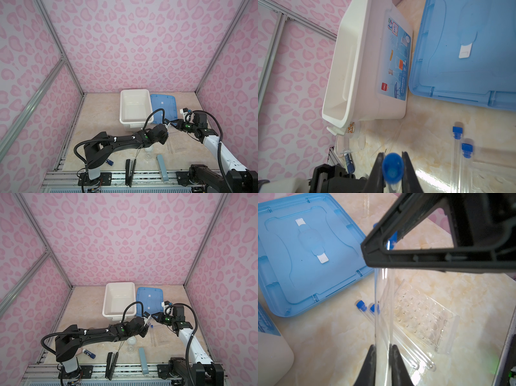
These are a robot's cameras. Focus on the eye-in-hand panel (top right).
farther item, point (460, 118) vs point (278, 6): point (278, 6)
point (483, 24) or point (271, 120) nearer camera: point (483, 24)
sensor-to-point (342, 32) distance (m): 0.40
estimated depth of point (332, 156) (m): 0.73
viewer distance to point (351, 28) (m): 0.40
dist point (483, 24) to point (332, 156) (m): 0.91
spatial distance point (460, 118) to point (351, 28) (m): 0.43
